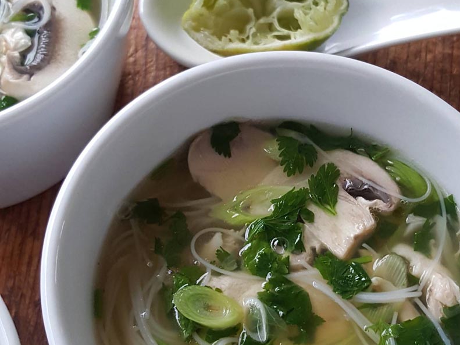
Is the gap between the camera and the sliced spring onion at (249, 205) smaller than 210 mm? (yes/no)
no
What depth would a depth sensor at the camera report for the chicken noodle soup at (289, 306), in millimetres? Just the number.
305
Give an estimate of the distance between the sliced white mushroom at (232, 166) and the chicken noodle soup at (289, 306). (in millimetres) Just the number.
48
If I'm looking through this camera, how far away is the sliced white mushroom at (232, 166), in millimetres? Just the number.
321
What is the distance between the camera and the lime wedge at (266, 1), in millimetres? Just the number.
346
